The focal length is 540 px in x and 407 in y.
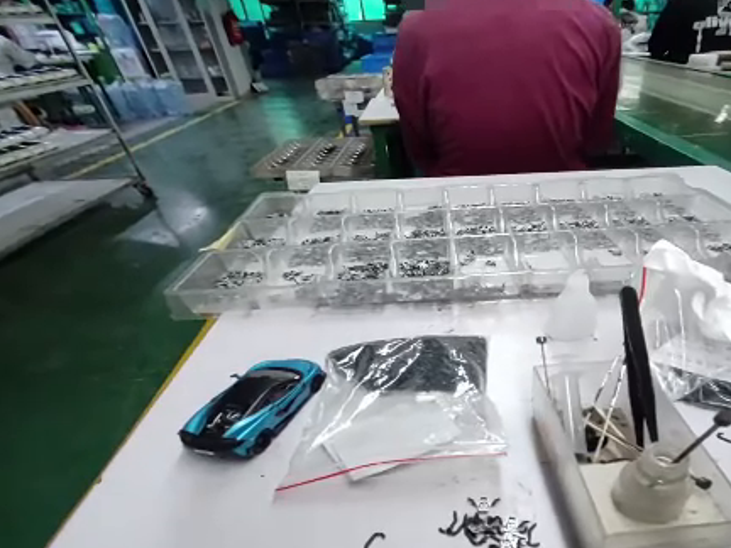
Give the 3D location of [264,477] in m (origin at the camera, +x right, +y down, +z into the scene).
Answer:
(-0.054, 0.139, 0.272)

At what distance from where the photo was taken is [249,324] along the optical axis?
17.65 inches

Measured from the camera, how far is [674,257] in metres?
0.296

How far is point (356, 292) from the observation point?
0.456m

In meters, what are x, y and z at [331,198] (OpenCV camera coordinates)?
(-0.035, -0.113, 0.702)

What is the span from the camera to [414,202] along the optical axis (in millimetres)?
673

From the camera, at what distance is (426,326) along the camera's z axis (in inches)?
16.20

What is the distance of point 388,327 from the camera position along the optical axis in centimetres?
41.8

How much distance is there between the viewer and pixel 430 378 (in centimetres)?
32.2

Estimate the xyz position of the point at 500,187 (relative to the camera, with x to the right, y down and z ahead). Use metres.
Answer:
(0.161, -0.133, 0.664)

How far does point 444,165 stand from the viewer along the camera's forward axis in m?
1.144

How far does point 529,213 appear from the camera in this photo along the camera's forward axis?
0.612 m

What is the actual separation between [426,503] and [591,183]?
55.1 centimetres

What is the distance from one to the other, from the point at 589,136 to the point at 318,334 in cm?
89.6
